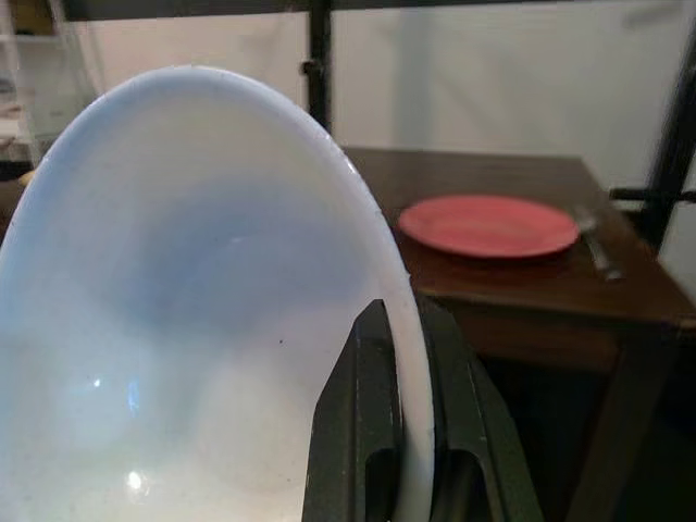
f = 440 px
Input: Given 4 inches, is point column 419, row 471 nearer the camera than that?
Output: yes
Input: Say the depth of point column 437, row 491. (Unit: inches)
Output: 2.7 inches
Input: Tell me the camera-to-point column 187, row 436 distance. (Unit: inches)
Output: 5.4 inches
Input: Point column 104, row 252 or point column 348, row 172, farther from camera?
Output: point column 104, row 252
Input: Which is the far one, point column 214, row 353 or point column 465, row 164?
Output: point column 465, row 164
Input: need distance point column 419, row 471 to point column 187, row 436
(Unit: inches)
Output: 3.8 inches
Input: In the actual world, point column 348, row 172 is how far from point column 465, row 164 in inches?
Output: 32.2 inches
